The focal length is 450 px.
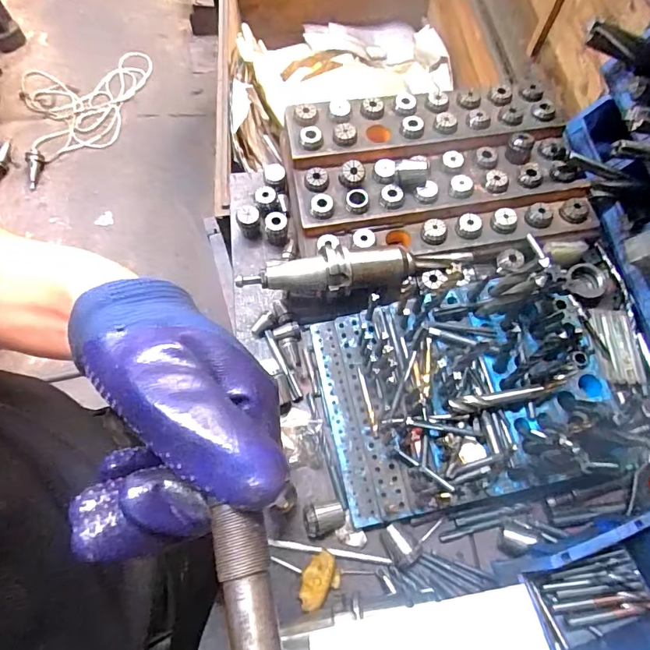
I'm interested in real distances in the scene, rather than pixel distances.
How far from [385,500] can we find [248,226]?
37.8 centimetres

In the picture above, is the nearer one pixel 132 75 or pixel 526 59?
pixel 526 59

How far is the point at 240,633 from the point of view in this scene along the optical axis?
5.85 inches

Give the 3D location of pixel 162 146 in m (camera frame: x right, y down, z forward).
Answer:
(-0.585, -0.644, 1.604)

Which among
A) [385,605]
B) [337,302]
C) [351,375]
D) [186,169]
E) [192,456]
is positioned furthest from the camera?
[186,169]

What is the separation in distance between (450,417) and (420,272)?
17.6 centimetres

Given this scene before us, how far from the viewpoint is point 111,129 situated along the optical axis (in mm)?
1640

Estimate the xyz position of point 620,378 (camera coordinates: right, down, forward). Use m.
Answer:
(0.343, 0.062, 0.517)

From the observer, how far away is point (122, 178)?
1607mm

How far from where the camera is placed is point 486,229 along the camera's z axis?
0.559 meters

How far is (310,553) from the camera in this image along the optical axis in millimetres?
460

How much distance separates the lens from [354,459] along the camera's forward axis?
1.598 feet

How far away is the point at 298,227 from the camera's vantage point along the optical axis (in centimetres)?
57.4

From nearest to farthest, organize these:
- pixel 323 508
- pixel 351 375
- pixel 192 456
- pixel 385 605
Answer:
pixel 192 456
pixel 385 605
pixel 323 508
pixel 351 375

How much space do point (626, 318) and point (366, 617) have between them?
1.481 ft

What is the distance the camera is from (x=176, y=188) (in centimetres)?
161.8

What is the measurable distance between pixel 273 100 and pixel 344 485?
978mm

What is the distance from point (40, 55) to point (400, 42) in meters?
1.424

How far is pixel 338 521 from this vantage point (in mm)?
471

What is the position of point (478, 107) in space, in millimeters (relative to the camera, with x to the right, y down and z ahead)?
(204, -290, 594)

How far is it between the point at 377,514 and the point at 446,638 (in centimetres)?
11.9

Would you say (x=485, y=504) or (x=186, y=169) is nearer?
(x=485, y=504)

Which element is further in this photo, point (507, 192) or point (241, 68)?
point (241, 68)
